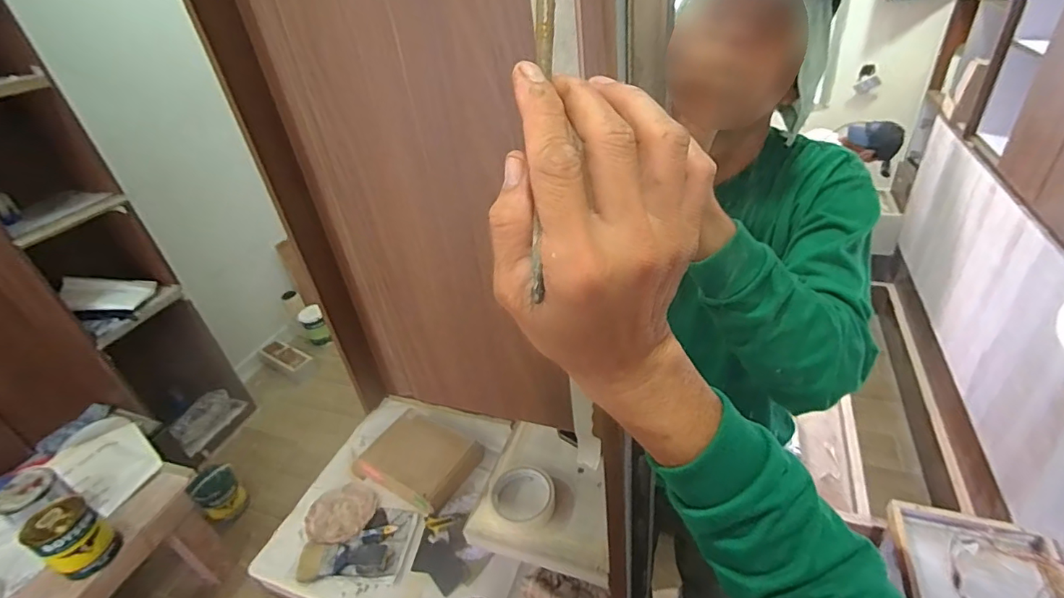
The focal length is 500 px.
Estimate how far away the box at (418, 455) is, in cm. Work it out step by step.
Edges: (377, 438), (462, 483)
Physical size ≈ 26.8 cm
Apparent size = √((462 − 377)² + (483 − 438)²) = 96 px
Distance = focal length × physical size / apparent size = 500 × 26.8 / 96 = 139.6 cm
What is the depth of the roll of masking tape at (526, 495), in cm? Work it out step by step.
Edges: (489, 496), (555, 496)
Physical size ≈ 9.1 cm
Apparent size = 555 − 489 = 66 px
Distance = focal length × physical size / apparent size = 500 × 9.1 / 66 = 68.9 cm
